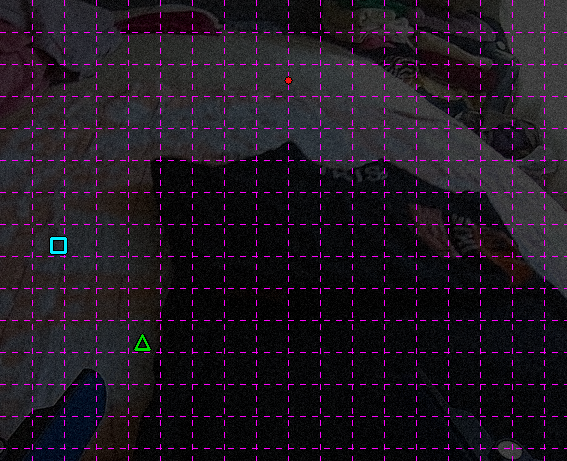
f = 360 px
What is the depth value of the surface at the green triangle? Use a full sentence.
The surface at the green triangle appears at a camera distance of 0.191 meters.
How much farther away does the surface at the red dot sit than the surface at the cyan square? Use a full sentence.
The range offset of the surface at the red dot beyond the surface at the cyan square is 0.561 meters.
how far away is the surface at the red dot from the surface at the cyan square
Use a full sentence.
A string stretched from the surface at the cyan square to the surface at the red dot would measure 0.693 meters.
